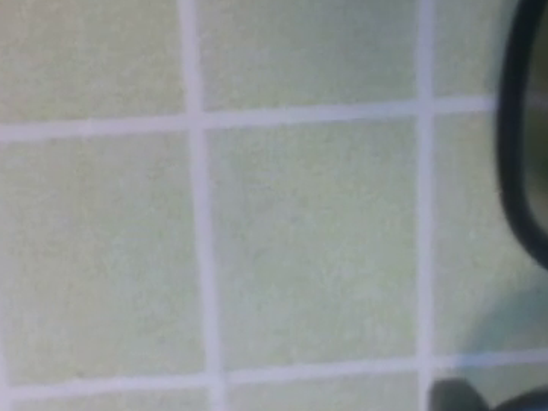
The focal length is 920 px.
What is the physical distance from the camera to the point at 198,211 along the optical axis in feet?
0.561

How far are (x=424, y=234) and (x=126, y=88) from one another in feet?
0.197

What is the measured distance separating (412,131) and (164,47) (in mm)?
46

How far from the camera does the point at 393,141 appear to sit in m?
0.169

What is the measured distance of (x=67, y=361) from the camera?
176 millimetres

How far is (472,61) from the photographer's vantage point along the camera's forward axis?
0.545 feet

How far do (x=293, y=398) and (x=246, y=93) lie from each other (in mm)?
59

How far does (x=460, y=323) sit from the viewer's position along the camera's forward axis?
6.88 inches

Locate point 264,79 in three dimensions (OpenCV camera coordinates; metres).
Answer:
(-0.002, -0.022, 0.167)

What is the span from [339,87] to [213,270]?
0.041 meters

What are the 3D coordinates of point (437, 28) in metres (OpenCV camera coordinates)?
(0.029, -0.031, 0.165)

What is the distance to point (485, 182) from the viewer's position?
17.0 centimetres

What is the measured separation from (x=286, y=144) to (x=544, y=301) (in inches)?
2.27

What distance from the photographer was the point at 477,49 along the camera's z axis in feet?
0.543

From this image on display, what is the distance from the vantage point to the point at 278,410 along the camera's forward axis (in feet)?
0.584

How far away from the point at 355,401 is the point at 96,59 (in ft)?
0.262

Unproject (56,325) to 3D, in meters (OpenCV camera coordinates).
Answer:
(-0.041, 0.023, 0.175)

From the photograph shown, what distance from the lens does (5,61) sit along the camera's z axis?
0.167 m
